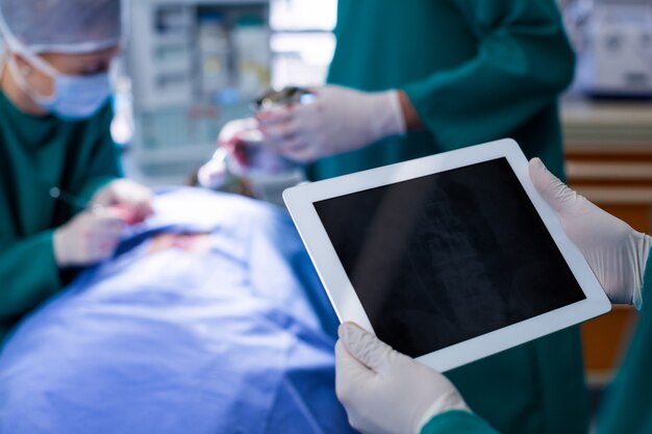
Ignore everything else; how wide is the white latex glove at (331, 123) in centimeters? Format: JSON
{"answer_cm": 9}
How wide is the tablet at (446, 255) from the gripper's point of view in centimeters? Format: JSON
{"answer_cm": 21}
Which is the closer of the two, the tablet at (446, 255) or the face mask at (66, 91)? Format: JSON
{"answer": "tablet"}
